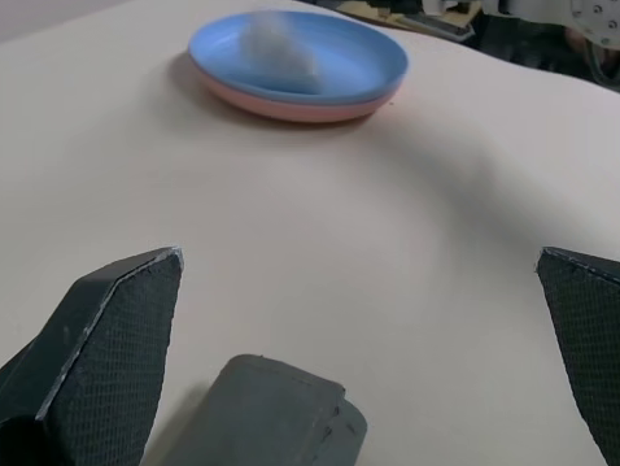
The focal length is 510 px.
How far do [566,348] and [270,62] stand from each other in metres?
0.395

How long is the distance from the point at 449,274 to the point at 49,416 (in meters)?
0.267

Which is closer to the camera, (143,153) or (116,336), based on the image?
(116,336)

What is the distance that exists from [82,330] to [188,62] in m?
0.449

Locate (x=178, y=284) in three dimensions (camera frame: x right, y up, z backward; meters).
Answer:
(-0.026, -0.010, -0.101)

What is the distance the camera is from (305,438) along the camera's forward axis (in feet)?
0.603

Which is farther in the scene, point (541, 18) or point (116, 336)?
point (541, 18)

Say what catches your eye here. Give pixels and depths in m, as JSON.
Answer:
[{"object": "salmon pink plate", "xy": [287, 105], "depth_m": 0.387}, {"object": "light blue plate", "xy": [350, 57], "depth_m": 0.499}]

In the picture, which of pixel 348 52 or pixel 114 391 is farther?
pixel 348 52

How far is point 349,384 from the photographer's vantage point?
0.236 m

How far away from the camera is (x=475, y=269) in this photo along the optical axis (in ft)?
1.004

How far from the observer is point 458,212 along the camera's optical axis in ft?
1.144

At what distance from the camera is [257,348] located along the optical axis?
9.64 inches

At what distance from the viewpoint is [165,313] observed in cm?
9.4

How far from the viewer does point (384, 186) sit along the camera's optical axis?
0.361 metres

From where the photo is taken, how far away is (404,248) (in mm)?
313

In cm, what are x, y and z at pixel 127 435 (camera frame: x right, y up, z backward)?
(-2.6, -2.9, -7.5)

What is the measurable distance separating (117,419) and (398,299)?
222 millimetres
